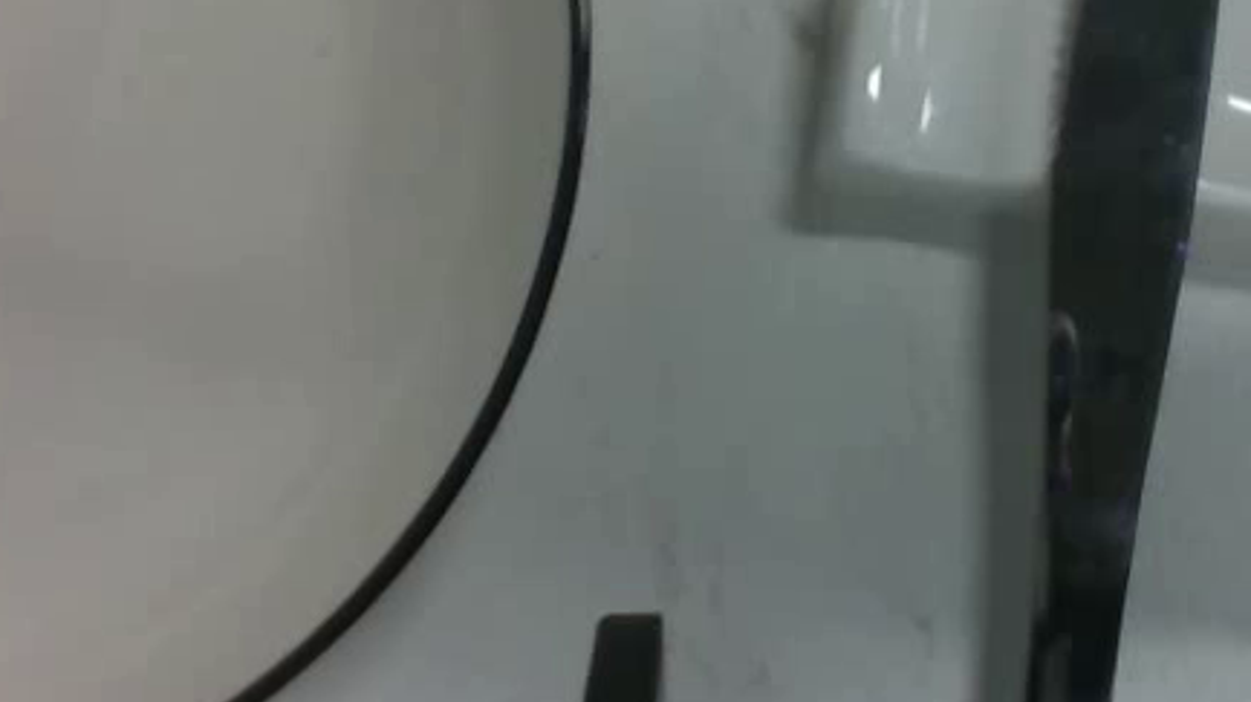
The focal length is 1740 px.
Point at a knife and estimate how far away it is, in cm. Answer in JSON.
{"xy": [1131, 137], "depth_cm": 21.1}
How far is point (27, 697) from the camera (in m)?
0.20
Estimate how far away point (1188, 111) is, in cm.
21.1
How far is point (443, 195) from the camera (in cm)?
21.5
